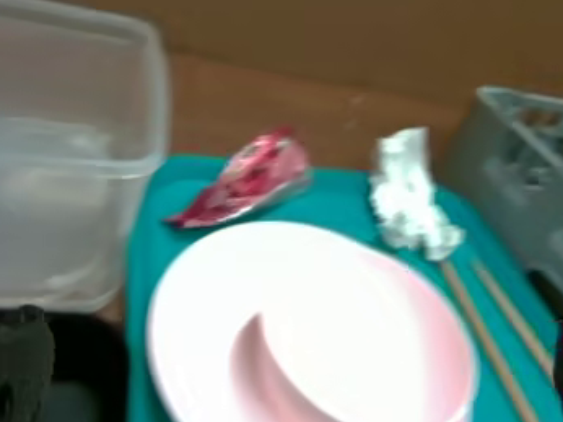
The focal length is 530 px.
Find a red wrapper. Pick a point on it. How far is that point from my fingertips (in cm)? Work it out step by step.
Where the fingertips would meet: at (300, 335), depth ≈ 9.5 cm
Red wrapper: at (266, 173), depth ≈ 41.6 cm
Forward = object depth − fingertip depth = 41.6 − 9.5 = 32.1 cm
Right of the fingertips ≈ -3.0 cm
Down from the fingertips ≈ -1.4 cm
Total distance = √(forward² + right² + down²) = √(32.1² + (-3.0)² + (-1.4)²) = 32.3 cm
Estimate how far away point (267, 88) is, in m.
0.609
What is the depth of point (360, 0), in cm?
62.8
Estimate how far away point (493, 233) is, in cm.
47.1
